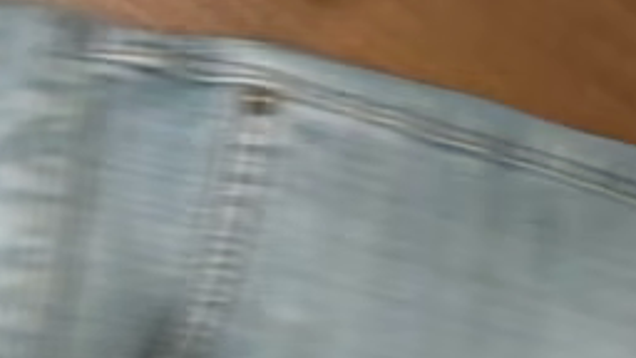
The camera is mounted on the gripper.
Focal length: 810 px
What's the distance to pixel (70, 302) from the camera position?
Looks like 23.6cm.
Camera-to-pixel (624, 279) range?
26.4cm, roughly.
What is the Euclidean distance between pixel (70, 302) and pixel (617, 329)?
The distance is about 17.3cm.
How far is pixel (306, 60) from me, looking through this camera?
Roughly 25.5cm from the viewpoint.
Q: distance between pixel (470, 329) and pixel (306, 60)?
roughly 9.8cm
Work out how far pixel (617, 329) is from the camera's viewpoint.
26.2cm from the camera.
